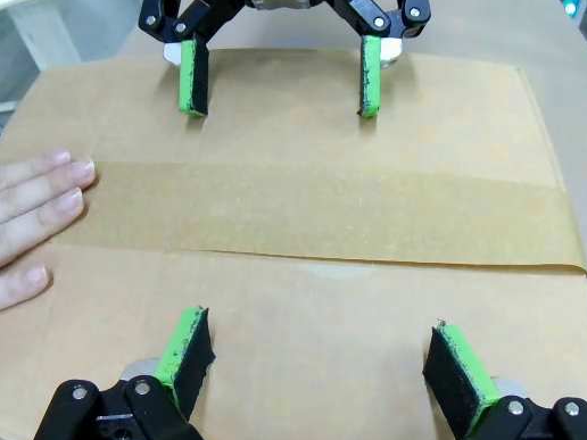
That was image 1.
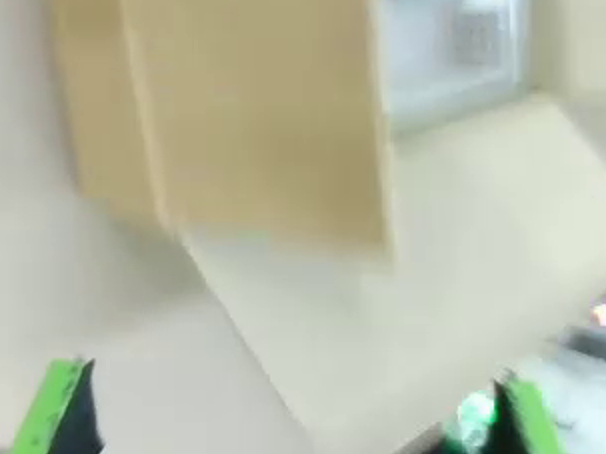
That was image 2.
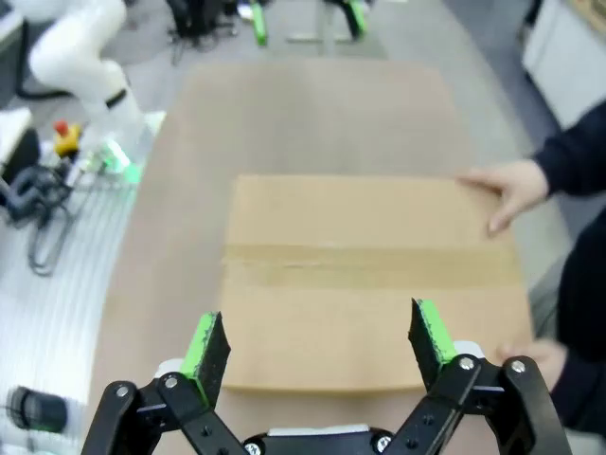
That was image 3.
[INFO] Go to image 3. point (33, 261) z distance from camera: 62.5 centimetres
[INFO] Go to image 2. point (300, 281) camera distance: 35.6 centimetres
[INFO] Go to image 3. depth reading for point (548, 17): 161.3 centimetres
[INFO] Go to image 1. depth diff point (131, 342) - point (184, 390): 3.6 centimetres
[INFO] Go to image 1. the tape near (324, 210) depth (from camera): 17.6 centimetres
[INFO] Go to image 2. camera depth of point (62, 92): 39.7 centimetres
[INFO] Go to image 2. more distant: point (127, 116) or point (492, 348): point (492, 348)
